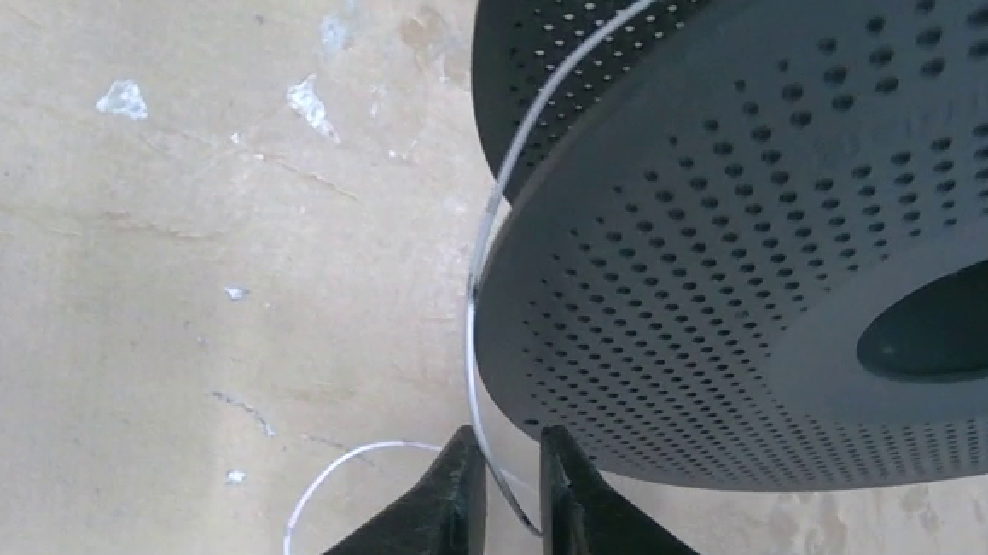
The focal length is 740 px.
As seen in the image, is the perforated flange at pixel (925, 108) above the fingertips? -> Yes
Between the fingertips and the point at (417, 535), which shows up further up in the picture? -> The fingertips
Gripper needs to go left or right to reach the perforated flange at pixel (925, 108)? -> Right
